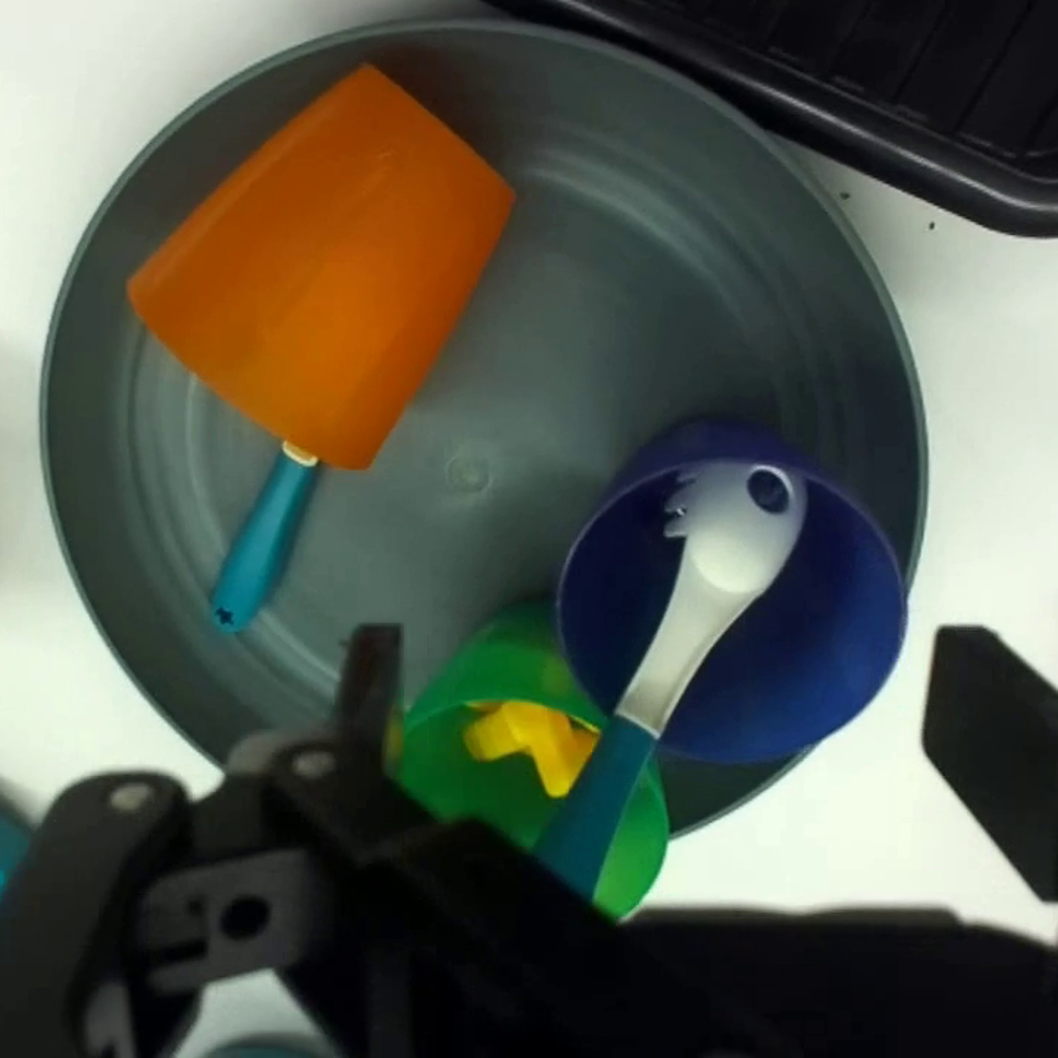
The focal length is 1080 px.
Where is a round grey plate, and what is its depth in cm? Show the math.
Position in the image: (682, 303)
Endpoints: (46, 461), (851, 237)
Size in the image = √((851 - 46)² + (461 - 237)²) = 836 px
Actual size ≈ 23.9 cm
Depth = focal length × actual size / size in the image = 1080 × 23.9 / 836 = 30.9 cm
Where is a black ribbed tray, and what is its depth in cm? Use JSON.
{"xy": [1035, 112], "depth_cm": 27.1}
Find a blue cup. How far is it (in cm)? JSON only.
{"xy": [800, 663], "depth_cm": 28.2}
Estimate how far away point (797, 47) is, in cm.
27.5
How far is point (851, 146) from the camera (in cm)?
26.1
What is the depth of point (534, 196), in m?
0.303
